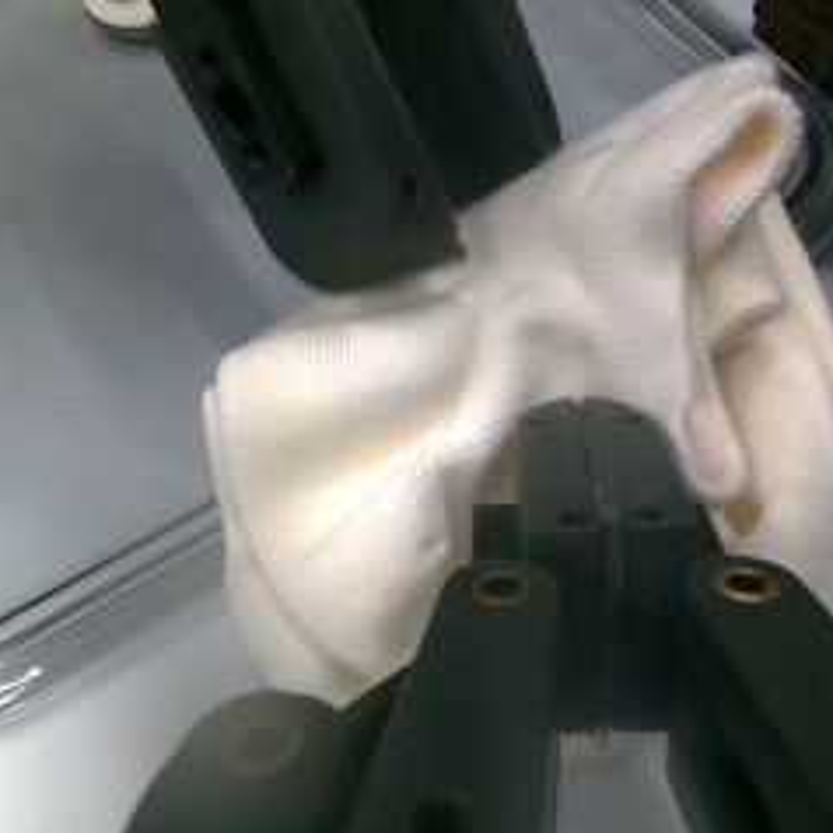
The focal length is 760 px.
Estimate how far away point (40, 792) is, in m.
0.11
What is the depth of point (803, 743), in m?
0.05
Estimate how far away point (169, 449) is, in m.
0.13
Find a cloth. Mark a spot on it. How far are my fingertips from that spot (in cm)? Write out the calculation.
Where the fingertips would meet: pixel (572, 463), depth ≈ 11.2 cm
Cloth: pixel (631, 292), depth ≈ 8.9 cm
Ahead = object depth - fingertip depth = 8.9 - 11.2 = -2.3 cm
Right of the fingertips ≈ 0.5 cm
Down from the fingertips ≈ -2.1 cm
Straight-line distance = √(ahead² + right² + down²) = √((-2.3)² + 0.5² + (-2.1)²) = 3.2 cm
